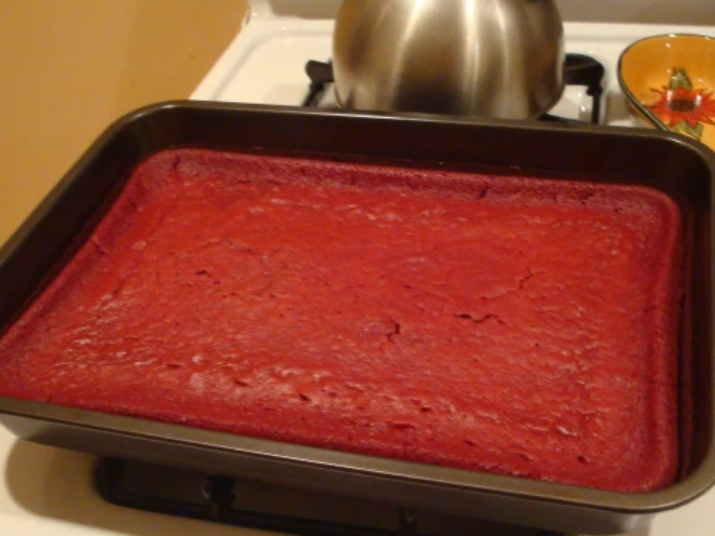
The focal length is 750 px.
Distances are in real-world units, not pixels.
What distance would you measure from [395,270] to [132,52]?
37.8 inches

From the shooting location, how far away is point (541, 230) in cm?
66

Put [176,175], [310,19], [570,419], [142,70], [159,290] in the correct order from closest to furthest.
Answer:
[570,419] < [159,290] < [176,175] < [310,19] < [142,70]

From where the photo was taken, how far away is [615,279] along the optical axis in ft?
1.99

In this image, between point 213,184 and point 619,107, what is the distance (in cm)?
47

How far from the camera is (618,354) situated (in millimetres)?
550

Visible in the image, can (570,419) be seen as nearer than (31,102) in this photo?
Yes

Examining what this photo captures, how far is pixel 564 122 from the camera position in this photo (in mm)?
692

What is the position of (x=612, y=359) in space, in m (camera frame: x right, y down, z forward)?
(0.19, 0.07, 0.55)

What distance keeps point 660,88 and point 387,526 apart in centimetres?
61

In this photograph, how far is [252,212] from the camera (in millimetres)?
712

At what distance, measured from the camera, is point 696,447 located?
0.46 m

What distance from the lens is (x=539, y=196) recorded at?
27.2 inches

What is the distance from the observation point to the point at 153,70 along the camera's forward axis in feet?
4.68

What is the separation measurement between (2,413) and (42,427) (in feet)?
0.08

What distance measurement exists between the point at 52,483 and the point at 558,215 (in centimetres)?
48

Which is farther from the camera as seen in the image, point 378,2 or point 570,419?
point 378,2

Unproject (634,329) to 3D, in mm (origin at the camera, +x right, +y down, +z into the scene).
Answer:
(215, 48, 568)

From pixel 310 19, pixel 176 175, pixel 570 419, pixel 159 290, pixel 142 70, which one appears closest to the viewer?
pixel 570 419

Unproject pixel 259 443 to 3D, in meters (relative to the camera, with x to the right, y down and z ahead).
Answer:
(-0.06, 0.11, 0.45)

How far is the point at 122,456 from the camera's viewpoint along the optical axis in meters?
0.52

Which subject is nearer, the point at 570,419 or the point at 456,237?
the point at 570,419

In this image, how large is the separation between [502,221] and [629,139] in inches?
5.2
